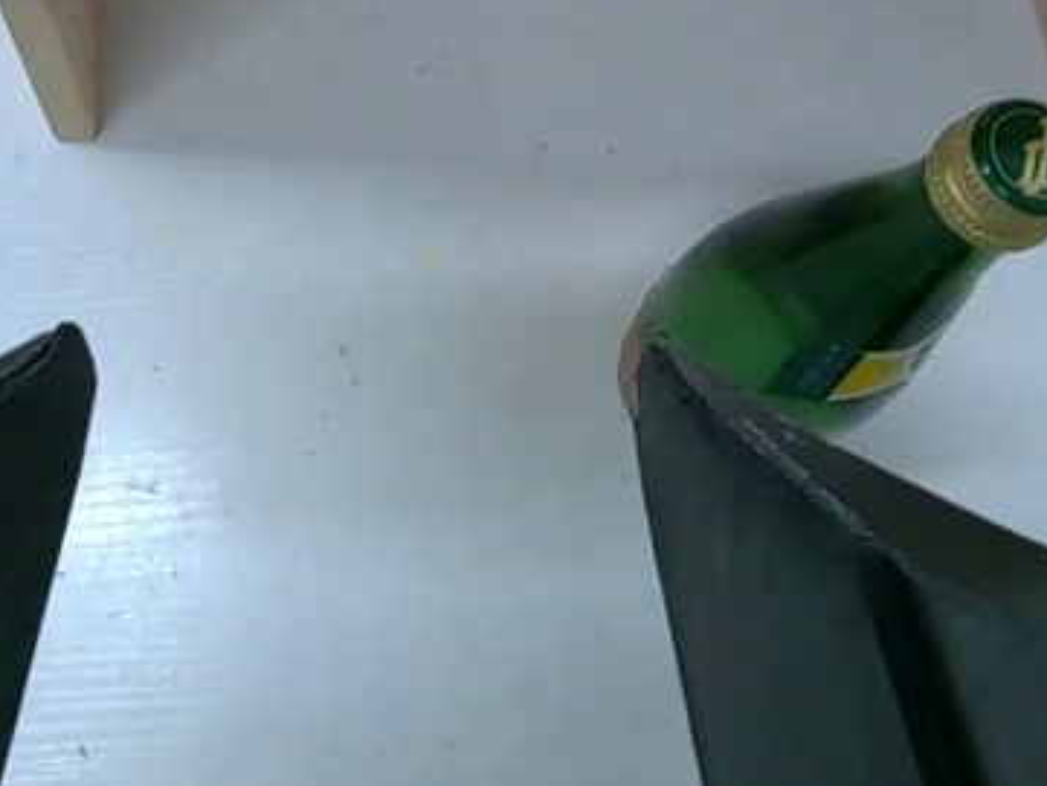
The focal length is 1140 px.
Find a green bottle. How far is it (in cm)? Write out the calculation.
Pixel: (819, 297)
Endpoints: (819, 188), (904, 382)
Span in the image = sqrt((904 - 819)^2 + (382 - 188)^2) = 212 px
Physical span: about 5.2 cm
Depth = focal length * physical span / span in the image = 1140 * 5.2 / 212 = 28.0 cm
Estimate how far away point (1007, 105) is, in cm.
21.8
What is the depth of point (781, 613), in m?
0.093
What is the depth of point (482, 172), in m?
0.406
